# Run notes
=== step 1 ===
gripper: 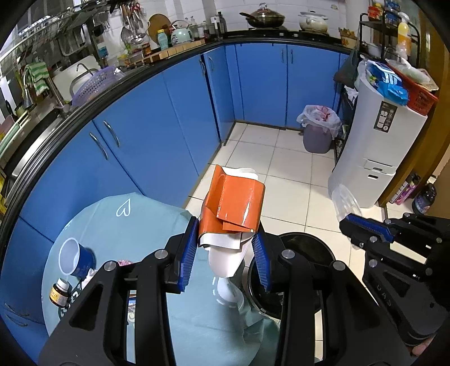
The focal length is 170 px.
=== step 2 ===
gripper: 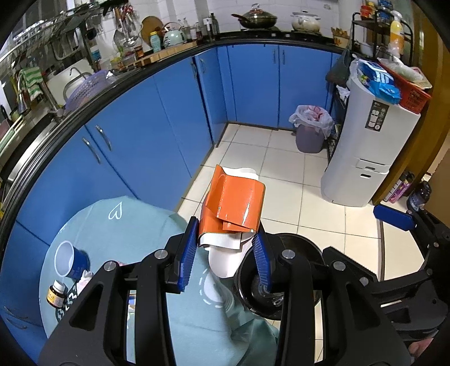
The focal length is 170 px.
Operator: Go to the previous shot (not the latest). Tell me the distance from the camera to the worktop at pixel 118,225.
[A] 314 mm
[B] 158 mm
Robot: A
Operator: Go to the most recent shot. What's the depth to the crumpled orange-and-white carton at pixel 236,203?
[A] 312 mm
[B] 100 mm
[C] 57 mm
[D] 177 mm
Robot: B
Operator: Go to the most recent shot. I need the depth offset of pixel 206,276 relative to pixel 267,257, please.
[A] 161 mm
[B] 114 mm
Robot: A
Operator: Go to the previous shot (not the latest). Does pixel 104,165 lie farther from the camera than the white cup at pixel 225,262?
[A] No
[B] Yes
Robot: B
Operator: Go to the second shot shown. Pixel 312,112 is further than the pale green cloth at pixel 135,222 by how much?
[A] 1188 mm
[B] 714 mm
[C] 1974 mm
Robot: B
